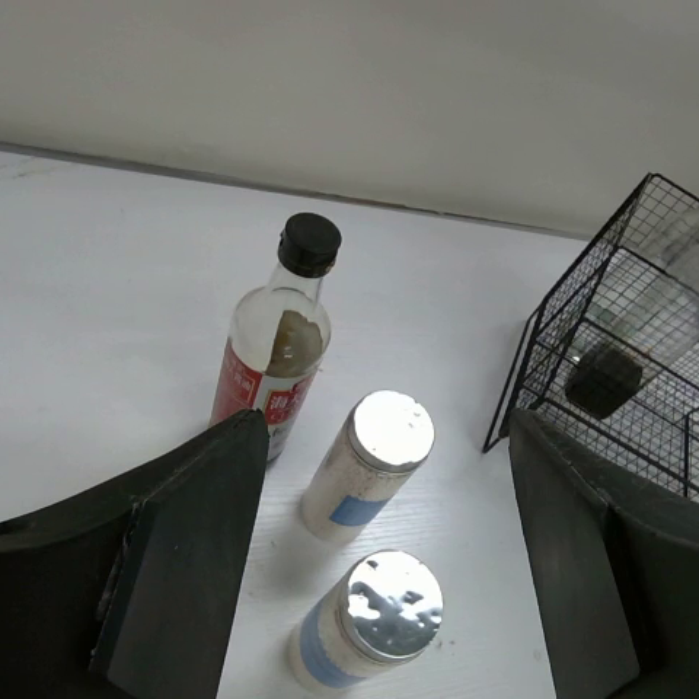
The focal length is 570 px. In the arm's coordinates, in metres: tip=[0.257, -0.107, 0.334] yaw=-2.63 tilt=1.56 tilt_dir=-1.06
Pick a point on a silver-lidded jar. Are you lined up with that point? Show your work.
Silver-lidded jar: pixel (383, 440)
Going straight down, the gripper lands at: (232, 659)
Offset right in the image: about 0.058 m
Offset up in the image: about 0.105 m
Image right, in the arm's axes = (cos(yaw), sin(yaw)) = (cos(-2.63), sin(-2.63)) = (-0.872, -0.490)
Image up, in the arm's axes = (-sin(yaw), cos(yaw)) = (0.490, -0.872)
Move = offset right * image right + offset up * image up = 0.058 * (-0.872, -0.490) + 0.105 * (0.490, -0.872) = (0.001, -0.120) m
Target = tip + move = (0.257, -0.107) + (0.001, -0.120) = (0.258, -0.227) m
Length of the move = sqrt(0.001^2 + (-0.120)^2) = 0.120 m
Lined up (within 0.02 m)? 0.120 >= 0.02, so no
